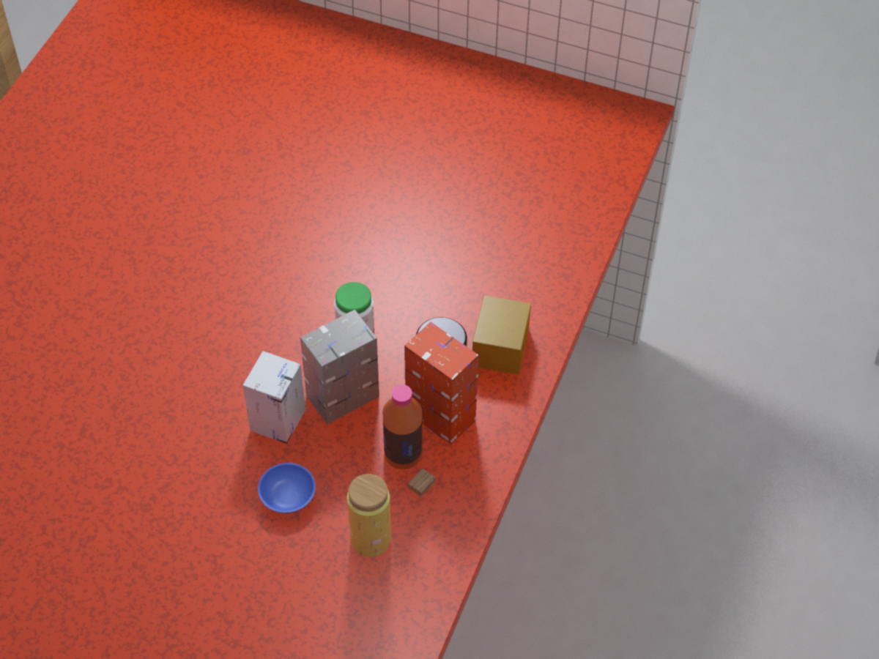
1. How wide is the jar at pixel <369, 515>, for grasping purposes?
0.06 m.
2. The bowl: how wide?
0.08 m.
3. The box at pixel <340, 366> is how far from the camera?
2.48 m.
